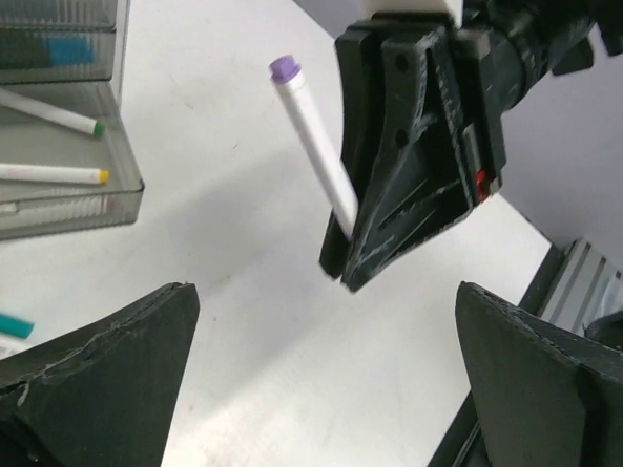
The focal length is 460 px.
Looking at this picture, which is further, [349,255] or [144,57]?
[144,57]

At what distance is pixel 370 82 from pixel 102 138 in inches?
11.93

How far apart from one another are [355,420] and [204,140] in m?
0.311

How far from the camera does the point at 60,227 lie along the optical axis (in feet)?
1.194

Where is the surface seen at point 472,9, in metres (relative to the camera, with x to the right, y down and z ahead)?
(0.084, -0.117, 0.235)

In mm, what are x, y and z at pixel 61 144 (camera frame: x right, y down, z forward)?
(-220, -79, 409)

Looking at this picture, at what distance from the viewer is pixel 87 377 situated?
85 mm

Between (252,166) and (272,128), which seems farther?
(272,128)

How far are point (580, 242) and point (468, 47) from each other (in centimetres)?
58.2

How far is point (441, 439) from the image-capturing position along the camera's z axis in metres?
0.404

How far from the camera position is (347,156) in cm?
23.9

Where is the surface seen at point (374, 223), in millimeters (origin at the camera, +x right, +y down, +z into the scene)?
(31, -5, 226)

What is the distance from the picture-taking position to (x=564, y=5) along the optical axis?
23.6 cm

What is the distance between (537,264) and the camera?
1.921 ft

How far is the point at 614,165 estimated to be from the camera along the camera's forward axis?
1.968ft

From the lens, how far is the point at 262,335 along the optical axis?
0.391 metres

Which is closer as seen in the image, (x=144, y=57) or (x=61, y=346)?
(x=61, y=346)

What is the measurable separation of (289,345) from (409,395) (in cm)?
12.2

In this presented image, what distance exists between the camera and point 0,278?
1.105 feet

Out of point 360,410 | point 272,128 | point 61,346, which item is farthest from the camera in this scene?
point 272,128

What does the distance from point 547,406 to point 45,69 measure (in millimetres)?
410

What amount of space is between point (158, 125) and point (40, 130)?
0.104m

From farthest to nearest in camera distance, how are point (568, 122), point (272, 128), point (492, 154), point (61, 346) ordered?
point (568, 122)
point (272, 128)
point (492, 154)
point (61, 346)
